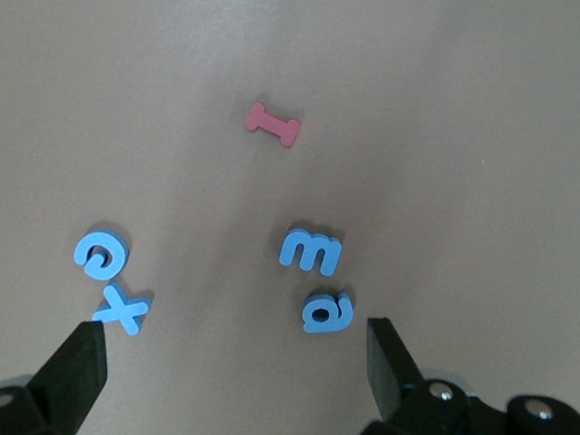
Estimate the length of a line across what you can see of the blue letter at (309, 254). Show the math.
Actual span ≈ 2.3 cm
Endpoints: (306, 269), (314, 234)
Span in the image = sqrt((314 - 306)^2 + (269 - 234)^2) = 36 px
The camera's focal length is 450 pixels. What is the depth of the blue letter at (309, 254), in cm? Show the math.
Distance from the camera = focal length * actual span / span in the image = 450 * 2.3 / 36 = 28.8 cm
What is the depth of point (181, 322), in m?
0.298
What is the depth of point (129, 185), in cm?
28.0
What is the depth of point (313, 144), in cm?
27.6
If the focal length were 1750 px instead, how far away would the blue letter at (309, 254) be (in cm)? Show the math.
Distance from the camera = focal length * actual span / span in the image = 1750 * 2.3 / 36 = 111.8 cm
